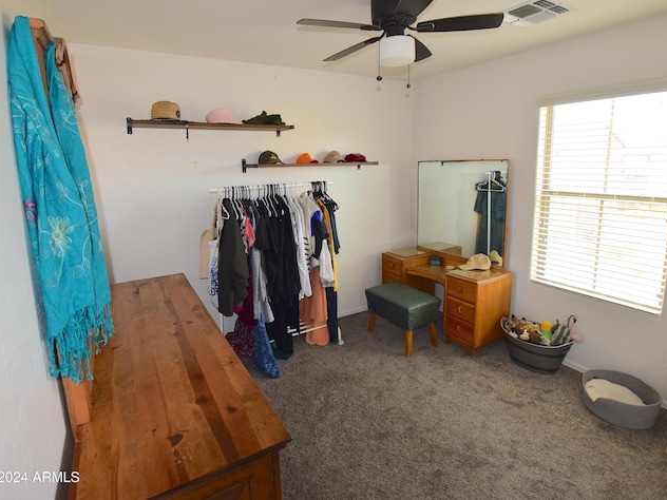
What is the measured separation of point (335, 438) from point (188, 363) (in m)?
1.17

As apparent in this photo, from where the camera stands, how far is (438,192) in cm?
391

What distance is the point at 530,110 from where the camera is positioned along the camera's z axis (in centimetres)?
301

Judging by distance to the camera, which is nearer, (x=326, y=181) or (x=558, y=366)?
(x=558, y=366)

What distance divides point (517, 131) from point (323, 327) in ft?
7.91

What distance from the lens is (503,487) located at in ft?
6.19

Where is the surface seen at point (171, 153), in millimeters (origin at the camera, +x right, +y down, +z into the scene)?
(-1299, -774, 2957)

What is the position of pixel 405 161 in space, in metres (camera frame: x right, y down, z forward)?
(0.82, -1.00, 4.19)

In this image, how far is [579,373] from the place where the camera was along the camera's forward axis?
287 centimetres

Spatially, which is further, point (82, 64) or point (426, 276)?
point (426, 276)

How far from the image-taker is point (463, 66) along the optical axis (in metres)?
3.45

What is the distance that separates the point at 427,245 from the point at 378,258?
567mm

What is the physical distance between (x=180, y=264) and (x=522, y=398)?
2828 mm

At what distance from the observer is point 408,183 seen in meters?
4.25

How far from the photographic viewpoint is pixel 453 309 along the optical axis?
3.28 m

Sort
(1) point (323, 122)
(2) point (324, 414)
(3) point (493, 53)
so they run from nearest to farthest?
(2) point (324, 414), (3) point (493, 53), (1) point (323, 122)

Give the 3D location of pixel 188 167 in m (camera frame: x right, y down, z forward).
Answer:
(-1.20, -0.68, 3.04)

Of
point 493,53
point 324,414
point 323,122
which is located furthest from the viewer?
point 323,122

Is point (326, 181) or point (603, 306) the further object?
point (326, 181)

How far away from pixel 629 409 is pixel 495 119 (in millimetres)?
2408

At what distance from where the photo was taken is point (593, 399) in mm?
2410

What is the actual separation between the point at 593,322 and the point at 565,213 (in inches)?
33.7

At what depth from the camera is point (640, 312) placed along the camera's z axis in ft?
8.30
